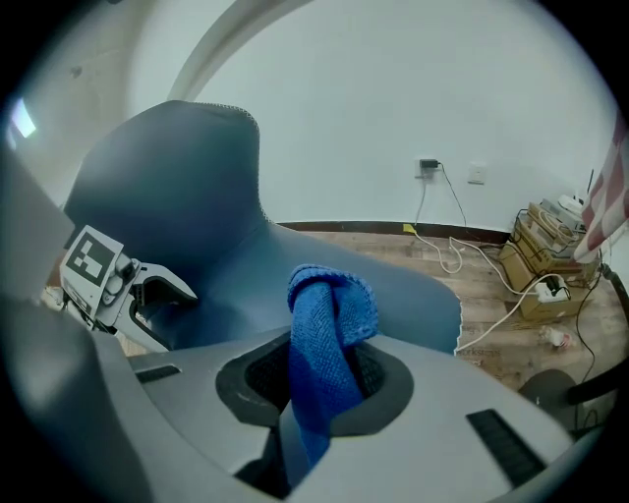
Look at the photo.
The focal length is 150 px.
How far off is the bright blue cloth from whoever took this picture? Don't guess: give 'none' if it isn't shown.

Around 7.6cm.

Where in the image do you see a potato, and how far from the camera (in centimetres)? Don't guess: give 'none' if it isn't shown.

none

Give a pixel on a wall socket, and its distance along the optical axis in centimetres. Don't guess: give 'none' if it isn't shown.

(428, 164), 50.7cm

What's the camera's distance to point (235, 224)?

30.2cm or so.

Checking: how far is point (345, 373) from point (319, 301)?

About 4.1cm.

